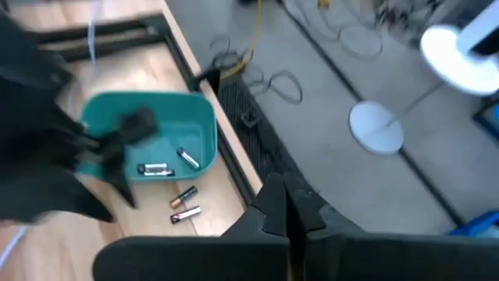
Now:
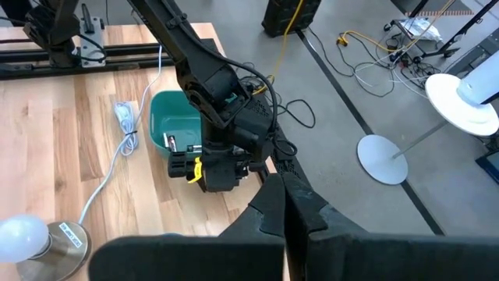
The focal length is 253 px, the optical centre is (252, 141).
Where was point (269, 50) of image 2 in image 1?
[244, 20]
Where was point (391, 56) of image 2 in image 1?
[377, 14]
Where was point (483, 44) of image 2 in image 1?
out of view
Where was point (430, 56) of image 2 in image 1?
[418, 10]
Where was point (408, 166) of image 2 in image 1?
[403, 132]
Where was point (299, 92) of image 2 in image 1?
[281, 64]
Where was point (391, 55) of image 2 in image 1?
[377, 14]
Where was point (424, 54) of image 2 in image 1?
[411, 9]
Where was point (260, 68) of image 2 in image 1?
[236, 42]
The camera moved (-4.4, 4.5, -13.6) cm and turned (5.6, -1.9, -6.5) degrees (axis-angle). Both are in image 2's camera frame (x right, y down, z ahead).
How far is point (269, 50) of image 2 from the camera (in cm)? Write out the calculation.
Same point in image 1: (244, 20)
Lens distortion: small
Corrected for the turn = (244, 20) rotated by (-5.6, 1.9, 6.5) degrees = (264, 49)
Shift in x = 264 - 269 = -5 px, too small to triangulate
Depth ≈ 221.9 cm
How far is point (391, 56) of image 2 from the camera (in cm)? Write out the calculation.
Same point in image 1: (377, 14)
Lens distortion: small
Corrected for the turn = (377, 14) rotated by (-5.6, 1.9, 6.5) degrees = (394, 56)
Shift in x = 394 - 391 = 3 px, too small to triangulate
Depth ≈ 261.3 cm
